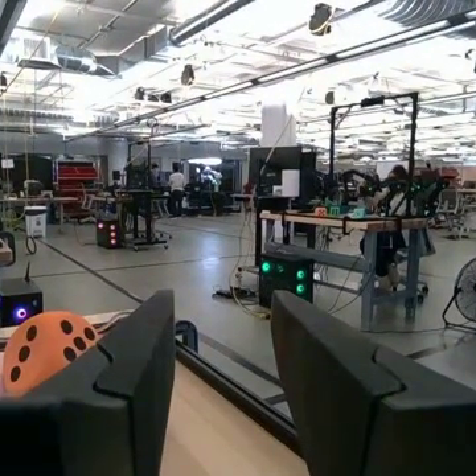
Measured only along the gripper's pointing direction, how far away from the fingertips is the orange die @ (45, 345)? about 27.9 cm
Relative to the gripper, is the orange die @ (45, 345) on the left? yes
